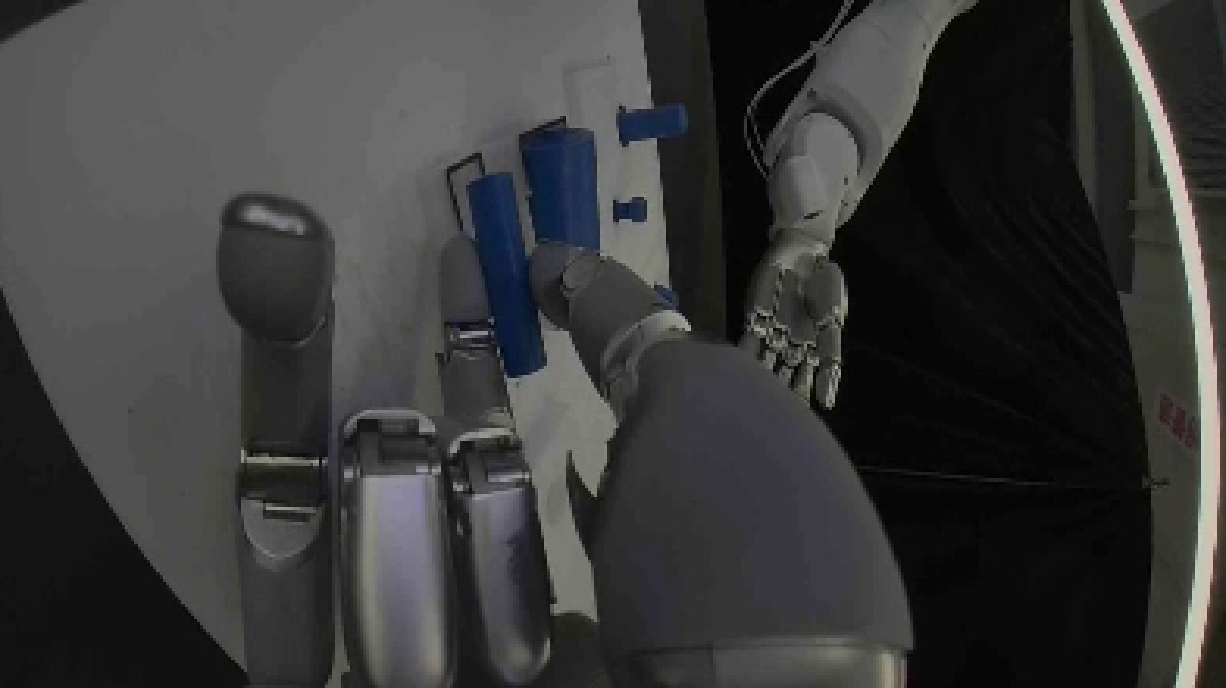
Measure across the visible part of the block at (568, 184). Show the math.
Physical span ≈ 2.5 cm
Edge pixels: (529, 188), (595, 183)
Span in pixels = √((595 − 529)² + (188 − 183)²) = 66 px
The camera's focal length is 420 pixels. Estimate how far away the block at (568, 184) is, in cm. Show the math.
Distance = focal length × physical span ÷ span in pixels = 420 × 2.5 ÷ 66 = 15.9 cm
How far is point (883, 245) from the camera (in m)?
0.738
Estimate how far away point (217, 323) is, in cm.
7.9
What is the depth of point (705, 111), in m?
0.525
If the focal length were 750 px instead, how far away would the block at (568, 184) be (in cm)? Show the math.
Distance = focal length × physical span ÷ span in pixels = 750 × 2.5 ÷ 66 = 28.4 cm
